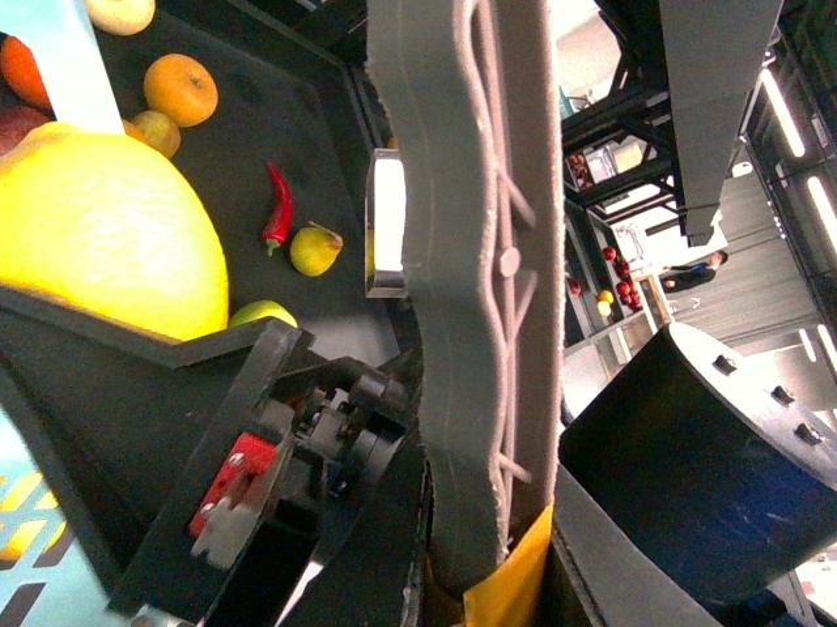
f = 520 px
From the camera's viewpoint, the farther of the red chili near <284, 209> and the lemon near <105, 235> is the red chili.
The span of the small yellow-green fruit near <314, 248> from edge to edge is 66mm.
The actual distance between the small yellow-green fruit near <314, 248> and the red chili near <284, 209> is close to 76mm.
